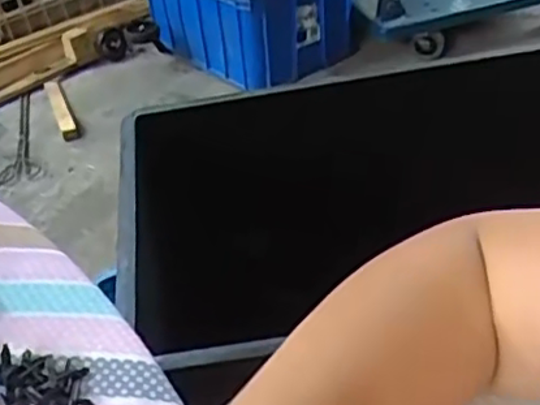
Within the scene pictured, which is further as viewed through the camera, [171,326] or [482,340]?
[171,326]

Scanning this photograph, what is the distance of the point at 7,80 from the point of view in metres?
2.512

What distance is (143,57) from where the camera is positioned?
2.577m

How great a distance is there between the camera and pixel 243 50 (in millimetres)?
2290

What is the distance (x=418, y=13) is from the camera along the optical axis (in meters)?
2.301

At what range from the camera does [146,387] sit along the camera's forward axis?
1.138 ft

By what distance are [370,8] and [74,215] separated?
1113 mm

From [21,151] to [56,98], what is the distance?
25.0 centimetres

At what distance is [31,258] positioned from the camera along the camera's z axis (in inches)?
16.84

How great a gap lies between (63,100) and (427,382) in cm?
212.4

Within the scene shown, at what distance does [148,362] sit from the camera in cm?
35.9

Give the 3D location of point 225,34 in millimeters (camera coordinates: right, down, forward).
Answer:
(-137, -510, 2274)

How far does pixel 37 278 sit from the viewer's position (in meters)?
0.415

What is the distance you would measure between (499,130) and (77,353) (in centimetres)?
75.2

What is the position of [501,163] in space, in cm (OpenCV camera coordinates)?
(31.4, -5.3, 104.4)

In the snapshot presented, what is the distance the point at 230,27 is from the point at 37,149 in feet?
2.207

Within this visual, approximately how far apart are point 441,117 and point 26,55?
6.472ft

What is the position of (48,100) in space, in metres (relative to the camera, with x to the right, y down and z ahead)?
(-0.694, -0.318, 2.304)

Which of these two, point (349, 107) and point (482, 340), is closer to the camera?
point (482, 340)

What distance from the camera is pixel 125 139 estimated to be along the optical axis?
2.794ft
